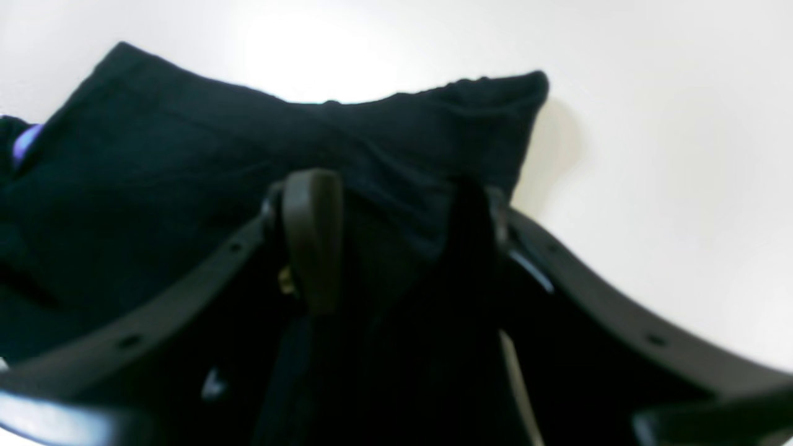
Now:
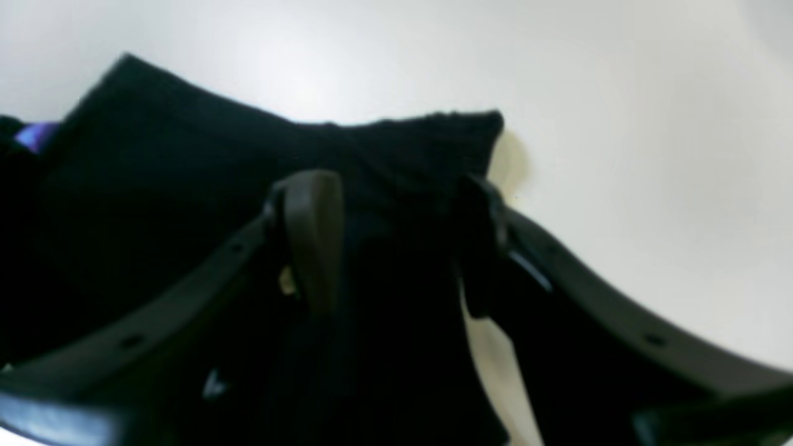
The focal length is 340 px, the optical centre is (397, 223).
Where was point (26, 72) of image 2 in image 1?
[31, 68]
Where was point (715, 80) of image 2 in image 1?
out of view
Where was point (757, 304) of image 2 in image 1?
out of view
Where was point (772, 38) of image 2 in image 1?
out of view
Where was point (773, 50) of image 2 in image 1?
out of view
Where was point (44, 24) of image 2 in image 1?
[46, 19]
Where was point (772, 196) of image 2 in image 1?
out of view
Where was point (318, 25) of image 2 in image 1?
out of view
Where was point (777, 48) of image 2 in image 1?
out of view
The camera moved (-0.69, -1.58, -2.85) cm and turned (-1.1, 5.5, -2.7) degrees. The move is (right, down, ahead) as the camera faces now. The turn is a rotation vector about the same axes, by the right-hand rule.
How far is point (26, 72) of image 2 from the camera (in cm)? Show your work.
In image 1: (31, 68)
Lens distortion: too large to triangulate
Depth ≈ 21.4 cm
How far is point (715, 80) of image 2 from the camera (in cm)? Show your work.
In image 1: out of view, so can't triangulate
Depth ≈ 13.0 cm
